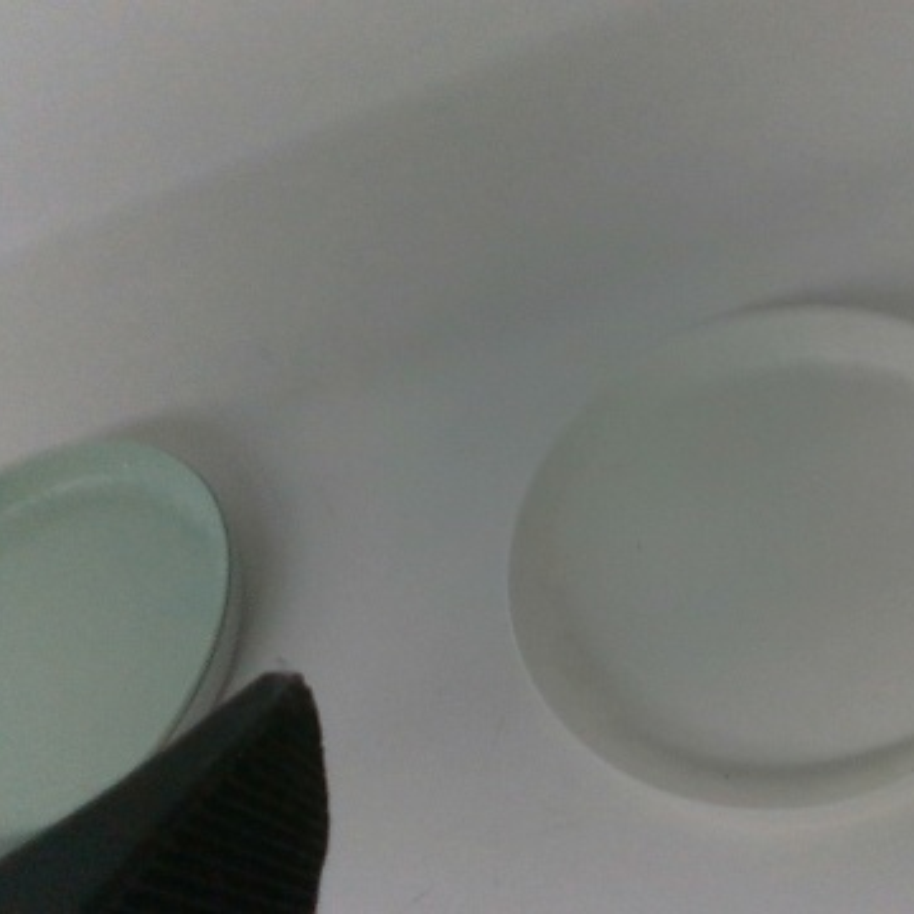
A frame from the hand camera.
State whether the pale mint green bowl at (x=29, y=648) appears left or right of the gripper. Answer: left
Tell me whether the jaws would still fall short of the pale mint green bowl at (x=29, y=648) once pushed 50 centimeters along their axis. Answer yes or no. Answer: no
